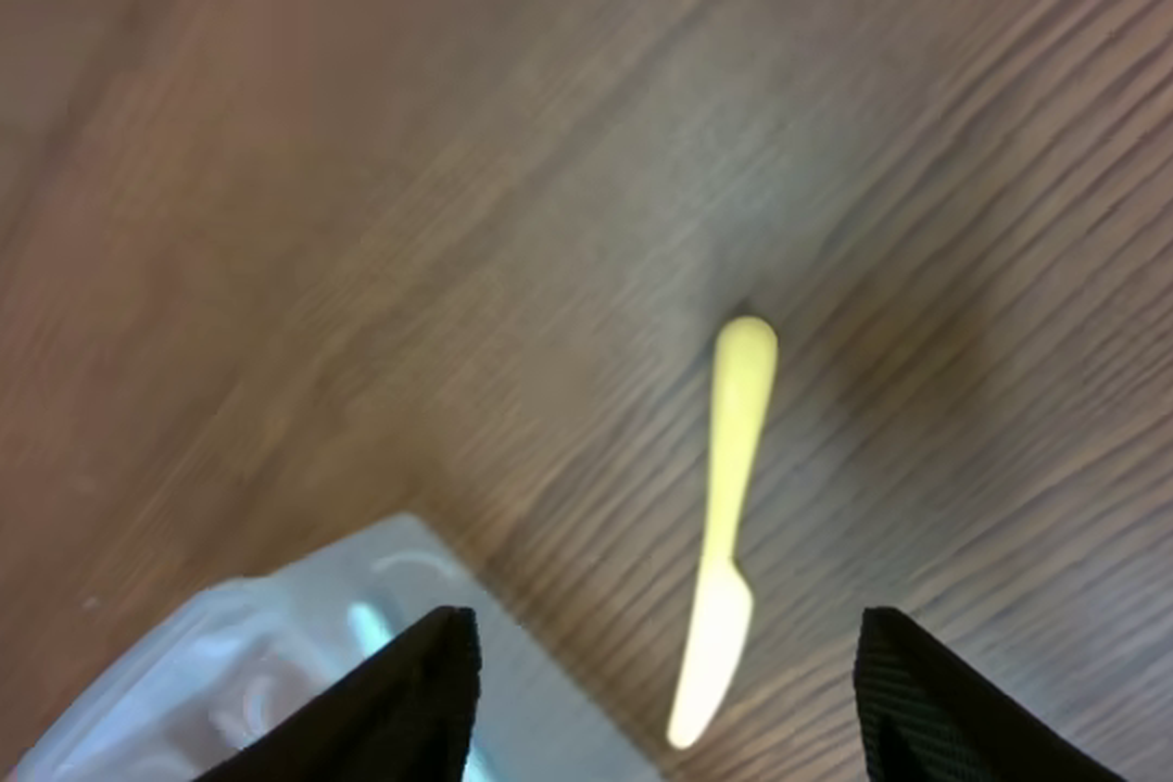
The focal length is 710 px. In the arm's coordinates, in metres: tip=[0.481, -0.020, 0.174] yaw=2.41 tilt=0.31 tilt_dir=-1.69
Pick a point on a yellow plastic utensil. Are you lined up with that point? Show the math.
Yellow plastic utensil: at (743, 357)
Where the gripper would land: (740, 402)
Gap right in the picture ≈ 0.001 m
Gap up in the picture ≈ 0.017 m
Picture right, in the arm's axes = (cos(yaw), sin(yaw)) = (cos(2.41), sin(2.41)) = (-0.744, 0.668)
Picture up, in the arm's axes = (-sin(yaw), cos(yaw)) = (-0.668, -0.744)
Move = gap right × picture right + gap up × picture up = 0.001 × (-0.744, 0.668) + 0.017 × (-0.668, -0.744) = (-0.012, -0.012) m
New position = tip + move = (0.481, -0.020) + (-0.012, -0.012) = (0.469, -0.032) m
Distance to move = √((-0.012)² + (-0.012)²) = 0.017 m
Lined up (within 0.02 m)? 0.017 < 0.02, so yes
